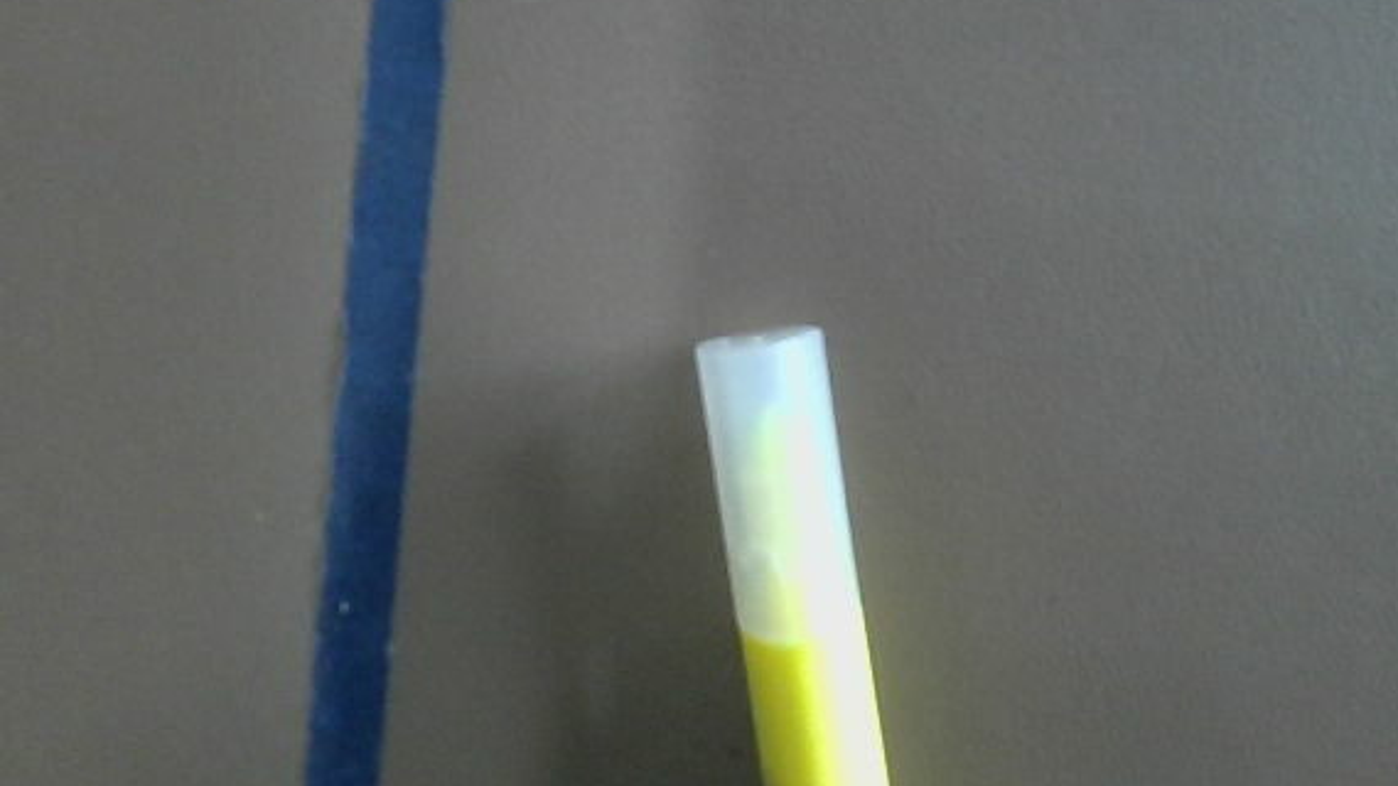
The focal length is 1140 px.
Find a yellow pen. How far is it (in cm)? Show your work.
Pixel: (762, 381)
Endpoints: (736, 612), (858, 594)
Apparent size = √((858 - 736)² + (612 - 594)²) = 123 px
Actual size ≈ 1.5 cm
Depth = focal length × actual size / apparent size = 1140 × 1.5 / 123 = 13.9 cm
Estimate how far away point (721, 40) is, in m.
0.144
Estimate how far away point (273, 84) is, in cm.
14.4
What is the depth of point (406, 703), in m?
0.149
